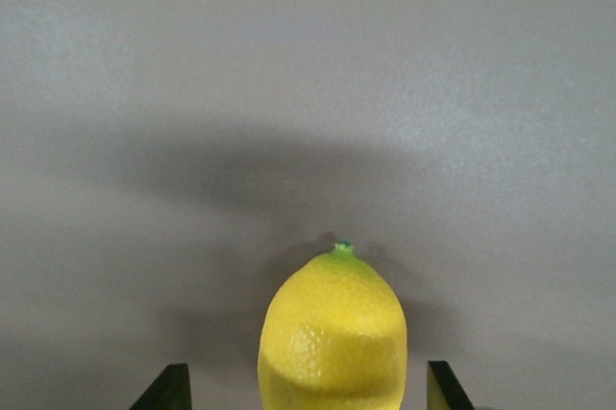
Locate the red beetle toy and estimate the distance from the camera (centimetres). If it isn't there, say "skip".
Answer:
skip
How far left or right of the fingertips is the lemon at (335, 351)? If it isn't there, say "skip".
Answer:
Right 1.0 cm.
